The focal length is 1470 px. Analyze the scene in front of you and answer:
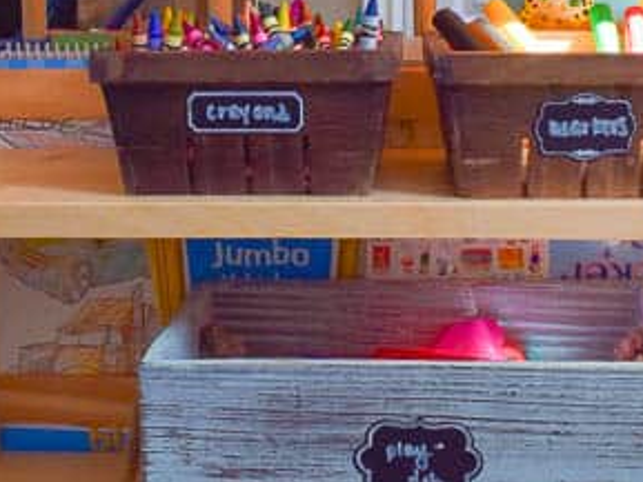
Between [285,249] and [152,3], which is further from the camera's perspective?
[152,3]

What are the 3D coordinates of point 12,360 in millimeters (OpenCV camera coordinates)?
(-233, 90, 1141)

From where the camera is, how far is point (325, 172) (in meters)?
0.87

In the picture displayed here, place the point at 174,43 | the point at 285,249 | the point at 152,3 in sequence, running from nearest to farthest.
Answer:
the point at 174,43 < the point at 285,249 < the point at 152,3

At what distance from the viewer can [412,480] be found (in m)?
0.88

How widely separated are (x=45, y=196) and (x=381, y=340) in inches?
11.0

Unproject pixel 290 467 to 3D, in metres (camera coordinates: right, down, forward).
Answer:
(-0.02, 0.13, 0.89)

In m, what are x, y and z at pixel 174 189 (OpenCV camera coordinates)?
(-0.09, -0.03, 0.88)

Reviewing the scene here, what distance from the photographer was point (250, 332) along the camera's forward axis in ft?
3.48

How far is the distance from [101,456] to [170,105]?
360mm

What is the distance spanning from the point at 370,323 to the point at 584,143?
26cm

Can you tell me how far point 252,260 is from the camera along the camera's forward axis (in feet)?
3.58

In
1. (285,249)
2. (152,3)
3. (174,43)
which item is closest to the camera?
(174,43)

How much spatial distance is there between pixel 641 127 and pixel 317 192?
0.64 feet

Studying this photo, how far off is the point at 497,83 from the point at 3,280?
0.46 m

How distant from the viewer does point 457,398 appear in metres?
0.87

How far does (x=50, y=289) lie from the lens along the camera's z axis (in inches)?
44.8

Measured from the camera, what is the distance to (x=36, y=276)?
114 cm

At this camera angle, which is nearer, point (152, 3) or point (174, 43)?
point (174, 43)

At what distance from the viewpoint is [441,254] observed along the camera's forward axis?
1.09 m

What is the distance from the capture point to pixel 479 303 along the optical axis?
1044mm

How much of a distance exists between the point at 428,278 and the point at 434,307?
1.4 inches
